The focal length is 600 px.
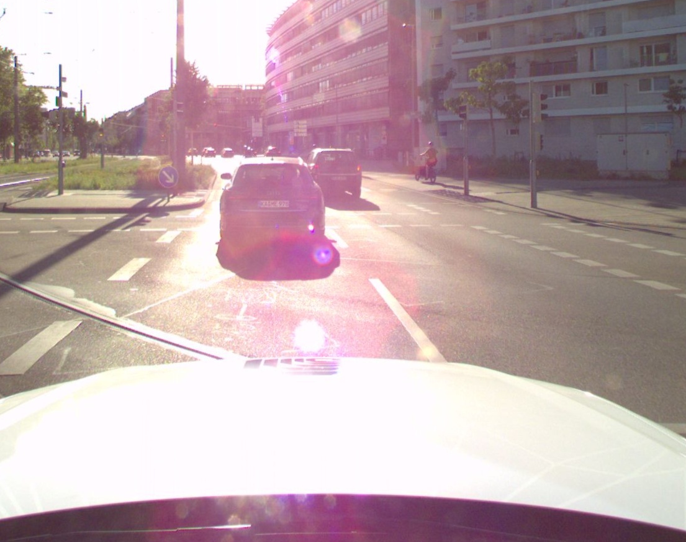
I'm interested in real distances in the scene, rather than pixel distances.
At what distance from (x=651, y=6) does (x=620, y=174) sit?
2925 cm

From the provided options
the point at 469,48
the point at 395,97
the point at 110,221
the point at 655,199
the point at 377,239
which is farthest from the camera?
the point at 395,97

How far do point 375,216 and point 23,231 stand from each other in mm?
8010

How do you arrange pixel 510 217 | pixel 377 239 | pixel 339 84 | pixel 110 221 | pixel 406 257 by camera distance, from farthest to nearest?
pixel 339 84 > pixel 510 217 > pixel 110 221 > pixel 377 239 > pixel 406 257

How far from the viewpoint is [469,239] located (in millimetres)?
11019

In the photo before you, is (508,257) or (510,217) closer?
(508,257)

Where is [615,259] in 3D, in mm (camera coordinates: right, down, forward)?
(3772, -232, 9021)

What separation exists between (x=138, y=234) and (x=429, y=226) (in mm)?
6031

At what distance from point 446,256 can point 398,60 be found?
57854 millimetres

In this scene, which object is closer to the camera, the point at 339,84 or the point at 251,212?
the point at 251,212

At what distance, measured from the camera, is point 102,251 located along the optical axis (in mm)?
8937

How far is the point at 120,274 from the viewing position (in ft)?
24.2

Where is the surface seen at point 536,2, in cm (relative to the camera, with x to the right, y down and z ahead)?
(1707, -2305, 5086)

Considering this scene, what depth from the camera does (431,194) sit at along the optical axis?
77.0 ft

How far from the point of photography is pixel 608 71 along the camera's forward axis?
4786 cm

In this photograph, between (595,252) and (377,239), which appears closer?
(595,252)

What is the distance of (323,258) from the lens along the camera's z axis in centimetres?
867

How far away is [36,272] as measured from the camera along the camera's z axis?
7.44 meters

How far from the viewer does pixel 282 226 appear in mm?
9432

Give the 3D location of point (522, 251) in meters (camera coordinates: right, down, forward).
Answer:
(2.71, -0.36, 9.67)

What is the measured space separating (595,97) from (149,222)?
45.9 metres

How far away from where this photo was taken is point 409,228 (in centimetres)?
1272

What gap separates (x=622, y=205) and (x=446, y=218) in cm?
598
